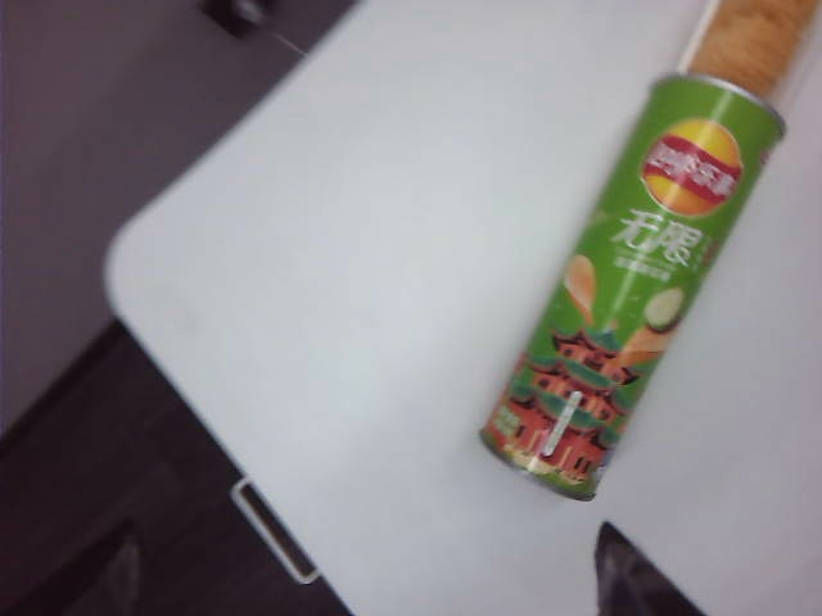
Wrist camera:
Actual length of the can, please. A rough figure will do.
Answer:
0.20 metres.
I'm wondering whether the can is less wide than 0.03 metres. Reply YES or NO.
Answer:
NO.
I want to know how far the can is from the camera. A rough figure will do.
Answer:
0.27 metres.
